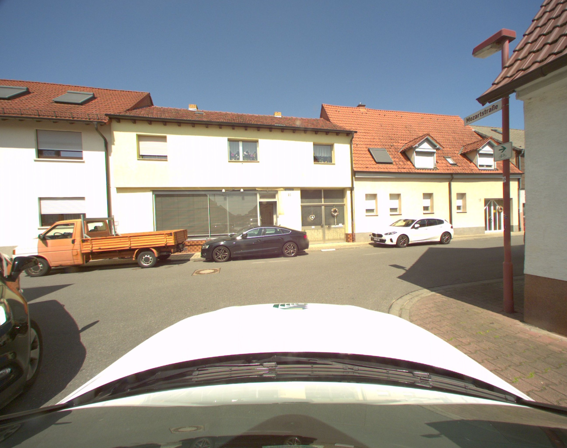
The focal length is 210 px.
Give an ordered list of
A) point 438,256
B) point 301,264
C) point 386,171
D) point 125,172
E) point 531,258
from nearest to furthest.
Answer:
point 531,258, point 301,264, point 438,256, point 125,172, point 386,171

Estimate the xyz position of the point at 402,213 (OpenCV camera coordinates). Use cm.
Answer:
(730, -58, 1351)

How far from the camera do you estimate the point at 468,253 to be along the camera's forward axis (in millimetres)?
8009

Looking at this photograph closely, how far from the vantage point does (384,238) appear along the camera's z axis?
35.2ft

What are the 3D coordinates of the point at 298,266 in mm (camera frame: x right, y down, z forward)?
(360, 1393, 6868)

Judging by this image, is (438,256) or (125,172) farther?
(125,172)

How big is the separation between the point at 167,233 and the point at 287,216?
240 inches

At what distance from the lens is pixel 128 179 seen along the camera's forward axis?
1008 cm

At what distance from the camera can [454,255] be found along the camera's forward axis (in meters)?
7.72

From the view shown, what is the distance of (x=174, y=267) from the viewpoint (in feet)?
24.8

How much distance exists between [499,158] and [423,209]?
11.8 metres

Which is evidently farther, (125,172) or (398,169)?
(398,169)

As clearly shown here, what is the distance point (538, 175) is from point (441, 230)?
9.47 metres

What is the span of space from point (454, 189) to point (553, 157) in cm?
1409

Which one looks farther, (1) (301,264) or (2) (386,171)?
(2) (386,171)

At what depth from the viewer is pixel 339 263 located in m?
7.25

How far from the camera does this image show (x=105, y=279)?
606 centimetres

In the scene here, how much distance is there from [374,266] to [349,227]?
21.0 feet

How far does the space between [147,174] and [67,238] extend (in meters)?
4.23

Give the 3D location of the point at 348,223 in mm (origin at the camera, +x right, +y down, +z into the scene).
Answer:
(3719, 41, 12856)

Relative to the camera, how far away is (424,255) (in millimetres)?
7875

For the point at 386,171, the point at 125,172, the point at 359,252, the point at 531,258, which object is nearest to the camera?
the point at 531,258

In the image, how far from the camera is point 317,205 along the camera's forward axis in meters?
12.7
